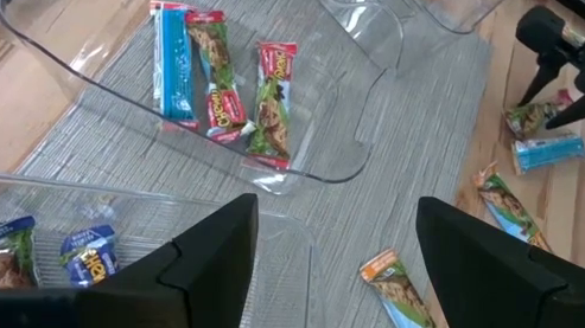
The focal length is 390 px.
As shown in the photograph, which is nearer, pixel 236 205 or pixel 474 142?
pixel 236 205

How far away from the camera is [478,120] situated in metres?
0.456

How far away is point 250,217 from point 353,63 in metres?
0.361

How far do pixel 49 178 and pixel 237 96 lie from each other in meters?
0.163

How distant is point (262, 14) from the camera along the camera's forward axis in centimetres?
40.9

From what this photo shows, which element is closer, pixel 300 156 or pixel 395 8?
pixel 300 156

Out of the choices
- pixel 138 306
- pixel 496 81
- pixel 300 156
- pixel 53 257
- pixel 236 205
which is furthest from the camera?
pixel 496 81

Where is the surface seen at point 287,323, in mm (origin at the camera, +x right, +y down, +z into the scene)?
(-4, 134, 327)

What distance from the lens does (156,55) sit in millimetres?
345

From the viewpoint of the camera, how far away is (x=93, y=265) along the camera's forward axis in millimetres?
282

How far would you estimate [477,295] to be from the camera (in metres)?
0.075

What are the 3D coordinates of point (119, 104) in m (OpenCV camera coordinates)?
(-0.150, -0.052, 0.339)

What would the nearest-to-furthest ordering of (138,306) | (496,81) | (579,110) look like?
(138,306), (579,110), (496,81)

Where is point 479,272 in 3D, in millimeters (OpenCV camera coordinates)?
(37, 21, 74)

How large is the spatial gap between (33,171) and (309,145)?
23.1 centimetres

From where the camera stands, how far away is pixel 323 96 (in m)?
0.402

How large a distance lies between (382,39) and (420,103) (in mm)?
89

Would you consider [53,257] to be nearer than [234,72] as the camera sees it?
Yes

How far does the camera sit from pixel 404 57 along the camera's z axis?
1.475ft

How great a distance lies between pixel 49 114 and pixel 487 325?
350mm

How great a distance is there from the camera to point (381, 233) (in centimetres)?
37.5

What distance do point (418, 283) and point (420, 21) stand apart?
31.8 centimetres

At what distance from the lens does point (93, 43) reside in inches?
13.68
